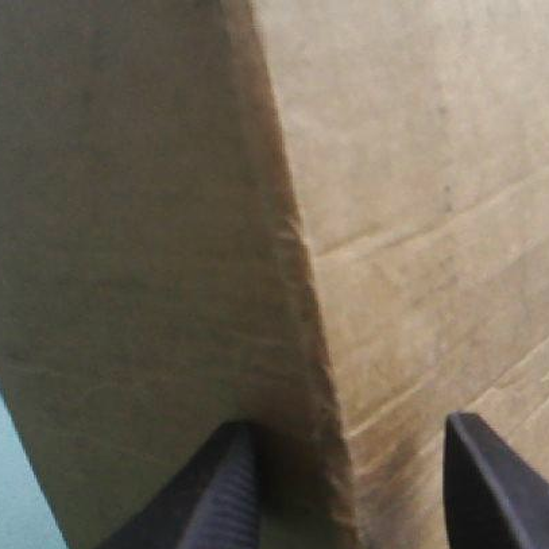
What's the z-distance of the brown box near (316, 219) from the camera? 10.0 centimetres
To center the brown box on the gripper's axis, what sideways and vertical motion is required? 0.6 centimetres to the left; 4.7 centimetres up
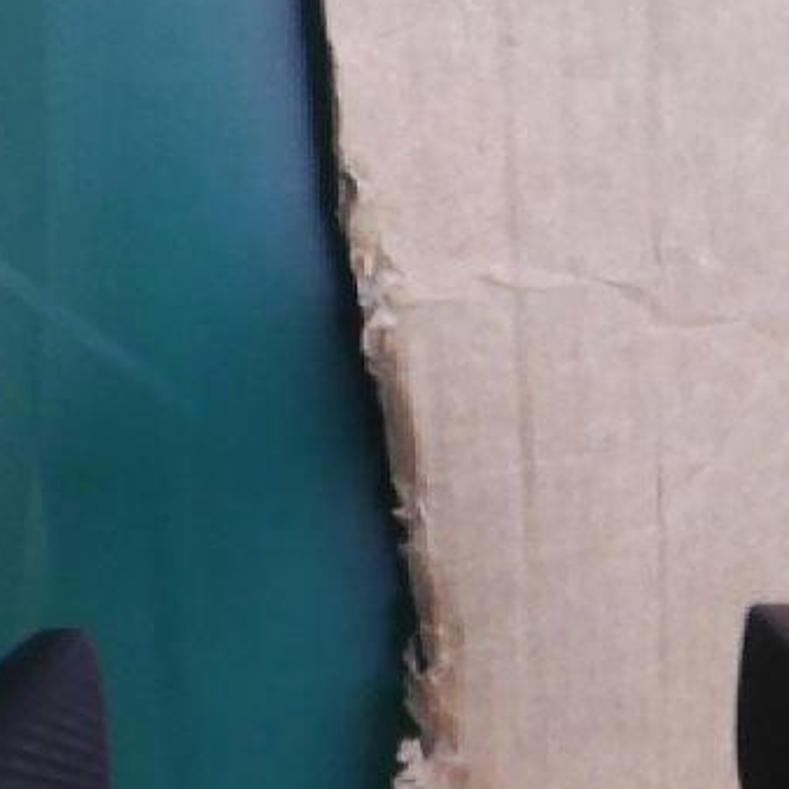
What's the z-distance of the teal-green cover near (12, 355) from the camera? 16.2 centimetres
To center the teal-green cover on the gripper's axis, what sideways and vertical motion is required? 5.6 centimetres to the left; 2.0 centimetres up
